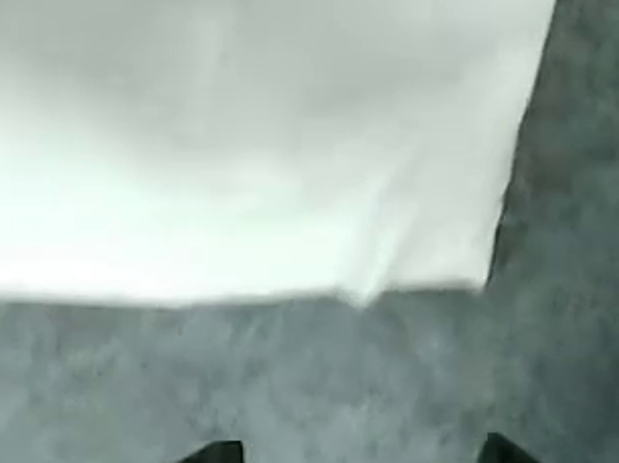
Q1. So how far away from us is pixel 585,213 in this picture (millimeters)?
A1. The depth is 178 millimetres.

Q2. how far pixel 585,213 from pixel 83,184
(in millimeters)
A2. They're about 94 millimetres apart.

Q3. Distance from pixel 551,332 to pixel 332,180 (millimeters)?
A3. I get 56 millimetres.

Q4. What's the z-distance of pixel 551,332 from the camera (millimeters)?
A4. Approximately 188 millimetres.

